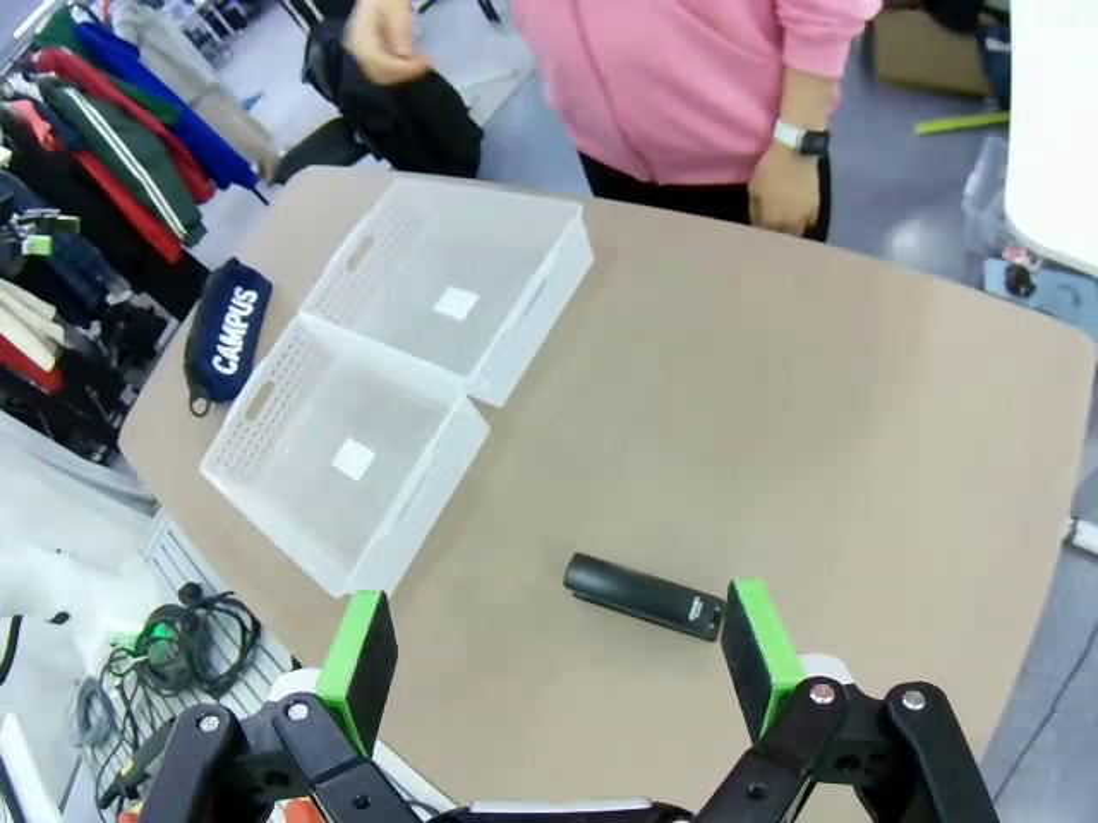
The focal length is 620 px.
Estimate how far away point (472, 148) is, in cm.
209.6
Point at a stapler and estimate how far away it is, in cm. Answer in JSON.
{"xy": [645, 595], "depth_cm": 42.5}
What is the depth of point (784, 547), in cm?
44.2
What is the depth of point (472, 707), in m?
0.479
